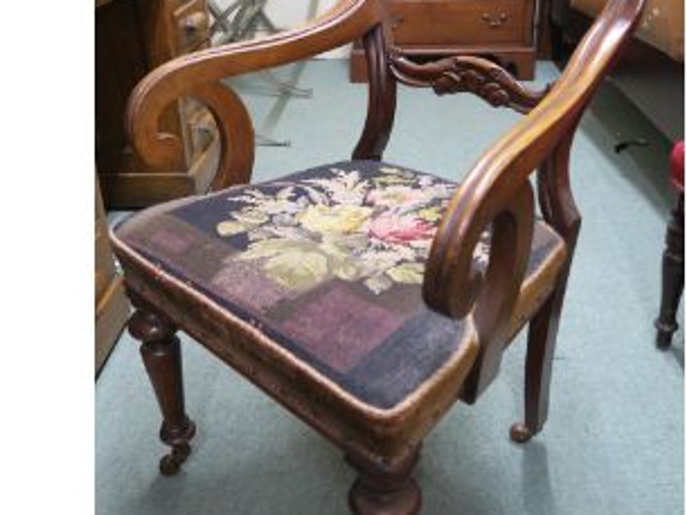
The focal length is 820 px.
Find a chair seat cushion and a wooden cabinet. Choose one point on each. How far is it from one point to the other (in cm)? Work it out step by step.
Chair seat cushion: pixel (325, 270), depth ≈ 96.9 cm
Wooden cabinet: pixel (147, 41), depth ≈ 207.9 cm
Difference across the image ≈ 78.1 cm
Depth difference = 207.9 - 96.9 = 111.0 cm
Total distance = sqrt(difference across the image^2 + depth difference^2) = sqrt(78.1^2 + 111.0^2) = 135.7 cm
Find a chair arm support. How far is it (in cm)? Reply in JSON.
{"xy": [514, 192], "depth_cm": 81.1}
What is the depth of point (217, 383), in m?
1.546
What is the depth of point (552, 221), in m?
1.110
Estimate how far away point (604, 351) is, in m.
1.611
